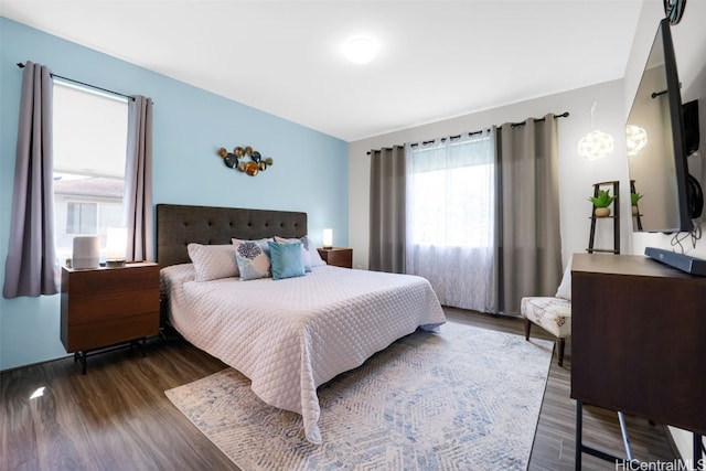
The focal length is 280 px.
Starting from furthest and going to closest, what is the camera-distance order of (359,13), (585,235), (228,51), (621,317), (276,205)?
(276,205)
(585,235)
(228,51)
(359,13)
(621,317)

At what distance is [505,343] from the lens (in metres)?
2.67

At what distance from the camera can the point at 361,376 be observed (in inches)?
82.0

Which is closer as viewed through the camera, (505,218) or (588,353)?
(588,353)

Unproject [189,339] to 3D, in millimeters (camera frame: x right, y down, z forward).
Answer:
(-1349, 854, 2344)

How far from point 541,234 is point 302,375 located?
10.1 ft

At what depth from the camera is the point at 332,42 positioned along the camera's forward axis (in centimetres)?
233

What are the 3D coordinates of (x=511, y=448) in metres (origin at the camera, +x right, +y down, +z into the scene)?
(0.78, 1.05, 1.40)

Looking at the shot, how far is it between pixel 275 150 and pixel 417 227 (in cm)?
230

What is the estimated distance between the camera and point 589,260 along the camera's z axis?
1375 millimetres

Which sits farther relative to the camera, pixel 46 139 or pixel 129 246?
pixel 129 246

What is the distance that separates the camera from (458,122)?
12.7 ft

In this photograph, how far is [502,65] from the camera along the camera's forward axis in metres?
2.66

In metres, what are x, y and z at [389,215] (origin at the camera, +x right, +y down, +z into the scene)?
(0.58, -0.31, 4.47)

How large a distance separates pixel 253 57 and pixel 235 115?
102 cm

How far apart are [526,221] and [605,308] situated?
2671mm

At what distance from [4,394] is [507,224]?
4.54 m

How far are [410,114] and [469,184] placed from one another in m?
1.23

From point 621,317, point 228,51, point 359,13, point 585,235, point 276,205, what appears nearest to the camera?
point 621,317

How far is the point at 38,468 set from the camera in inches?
49.9

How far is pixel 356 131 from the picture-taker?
4.61 meters

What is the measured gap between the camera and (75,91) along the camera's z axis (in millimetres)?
2402

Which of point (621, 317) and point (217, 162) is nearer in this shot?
point (621, 317)
